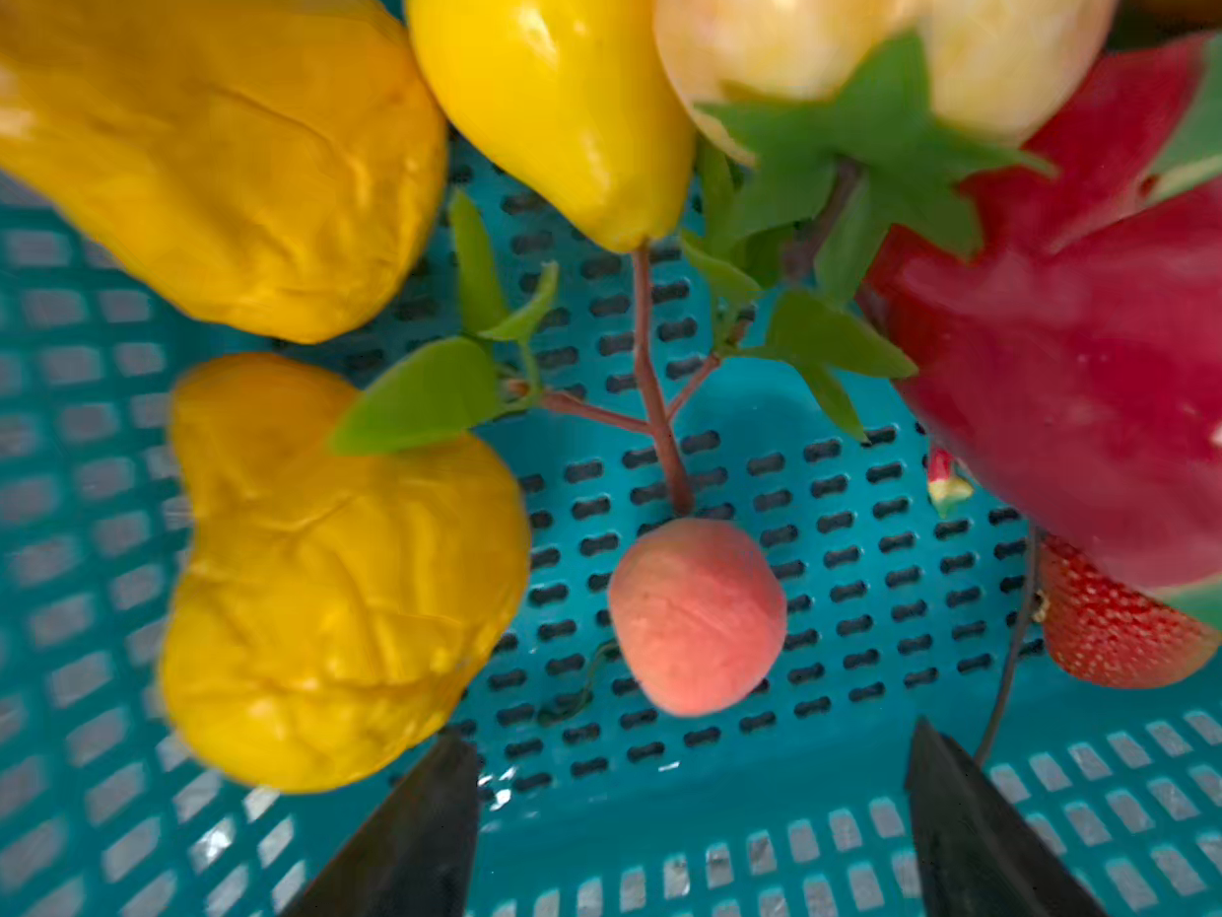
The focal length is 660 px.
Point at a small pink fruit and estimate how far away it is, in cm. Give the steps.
Pixel: (698, 615)
Endpoints: (622, 656), (772, 573)
Apparent span = √((772 − 622)² + (656 − 573)²) = 171 px
Physical span ≈ 3.5 cm
Depth = focal length × physical span ÷ apparent span = 660 × 3.5 ÷ 171 = 13.5 cm
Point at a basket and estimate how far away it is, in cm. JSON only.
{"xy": [42, 543], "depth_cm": 11.7}
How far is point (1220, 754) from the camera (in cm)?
15.8
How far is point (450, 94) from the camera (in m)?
0.115
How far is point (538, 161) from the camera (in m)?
0.116
